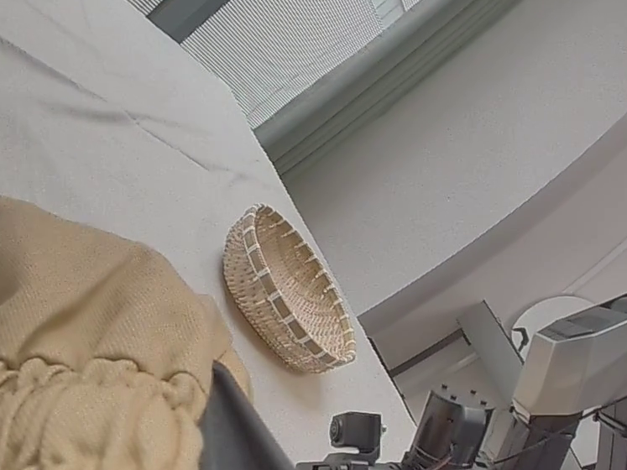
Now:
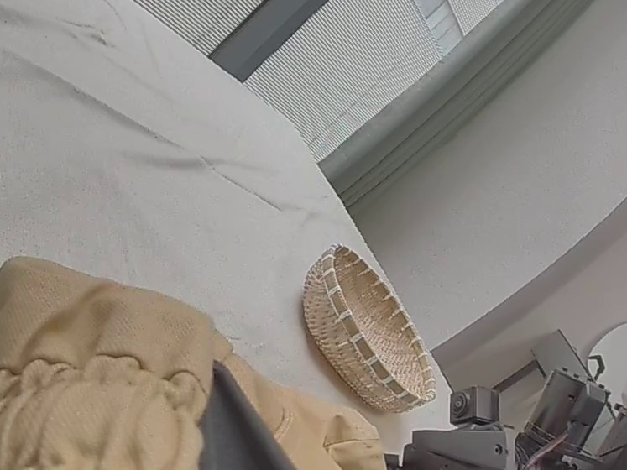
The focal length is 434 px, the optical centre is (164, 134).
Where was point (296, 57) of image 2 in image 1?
[235, 21]
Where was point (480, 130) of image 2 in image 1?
[414, 105]
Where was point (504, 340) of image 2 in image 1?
[430, 308]
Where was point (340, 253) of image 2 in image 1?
[262, 213]
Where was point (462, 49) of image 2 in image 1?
[401, 24]
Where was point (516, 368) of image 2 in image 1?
[440, 337]
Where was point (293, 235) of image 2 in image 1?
[218, 195]
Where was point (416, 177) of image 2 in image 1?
[350, 147]
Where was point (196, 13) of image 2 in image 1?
out of view
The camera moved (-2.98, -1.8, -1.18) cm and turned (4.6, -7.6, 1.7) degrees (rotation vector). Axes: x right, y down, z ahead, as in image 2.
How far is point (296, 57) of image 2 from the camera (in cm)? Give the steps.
Same point in image 1: (235, 21)
Lens distortion: small
Corrected for the turn = (235, 21) rotated by (-4.6, 7.6, -1.7) degrees = (291, 52)
Parallax in x = 291 − 296 = -5 px, too small to triangulate
Depth ≈ 153.0 cm
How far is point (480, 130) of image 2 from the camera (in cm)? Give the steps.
Same point in image 1: (414, 105)
Lens distortion: too large to triangulate
Depth ≈ 174.4 cm
